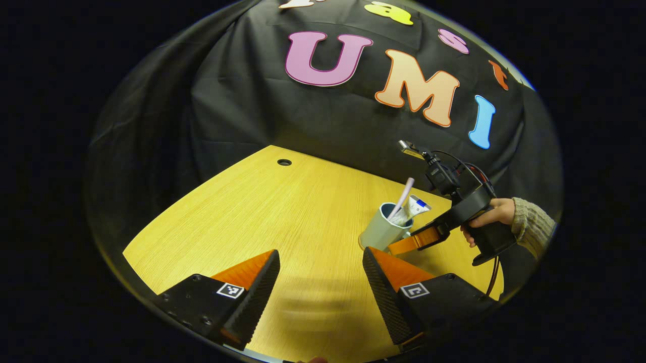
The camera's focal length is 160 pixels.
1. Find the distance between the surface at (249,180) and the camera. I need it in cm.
Approx. 44.3 centimetres
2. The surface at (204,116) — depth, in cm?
Approx. 50.1 centimetres
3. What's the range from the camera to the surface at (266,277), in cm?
Approx. 9.8 centimetres
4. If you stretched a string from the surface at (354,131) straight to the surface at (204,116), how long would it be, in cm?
Approx. 65.5 centimetres
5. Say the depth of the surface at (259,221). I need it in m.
Approx. 0.325 metres
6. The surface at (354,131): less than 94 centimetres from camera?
Yes
